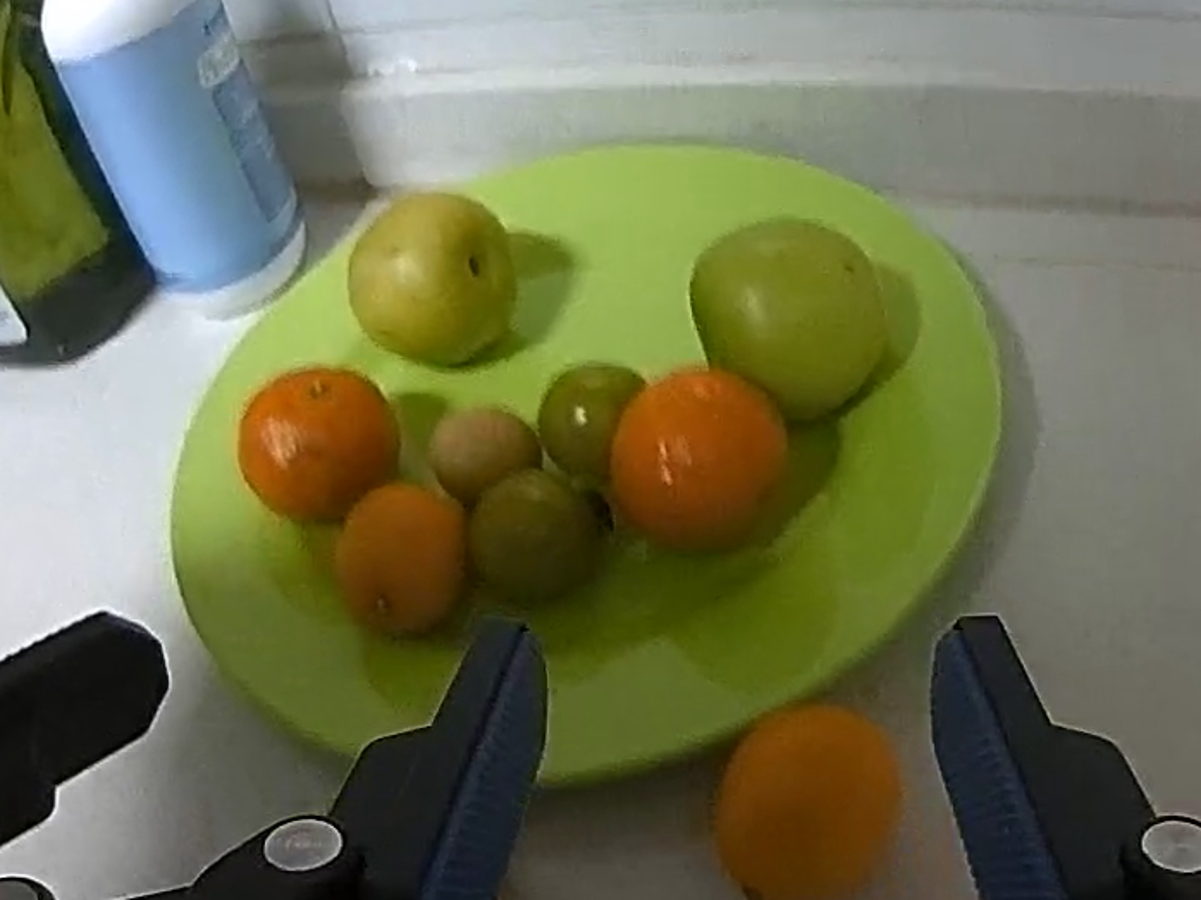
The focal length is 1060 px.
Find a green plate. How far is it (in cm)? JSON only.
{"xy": [670, 653], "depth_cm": 21.6}
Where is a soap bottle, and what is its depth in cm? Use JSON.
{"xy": [135, 16], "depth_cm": 27.0}
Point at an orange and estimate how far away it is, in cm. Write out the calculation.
Location: (699, 451)
Edge pixels: (666, 544), (726, 374)
Span in pixels = sqrt((726 - 666)^2 + (544 - 374)^2) = 180 px
True span ≈ 3.9 cm
Distance = focal length * true span / span in pixels = 1060 * 3.9 / 180 = 23.0 cm
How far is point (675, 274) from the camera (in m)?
0.32
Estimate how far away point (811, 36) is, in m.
0.33
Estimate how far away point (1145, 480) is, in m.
0.25
